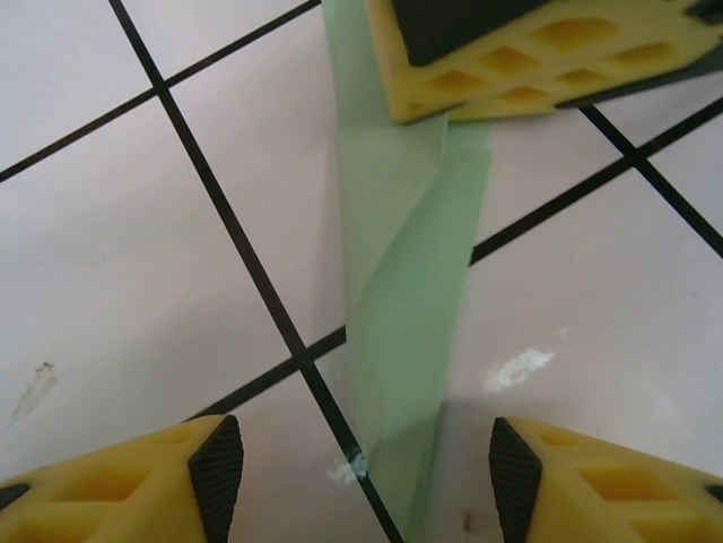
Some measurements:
Relative to the gripper's current aim, how far over and up or down is the light green paper at (412, 180)? Answer: 13 millimeters right; 41 millimeters up
how far away is the light green paper at (412, 180) from the camera in this shot Answer: ~121 millimeters
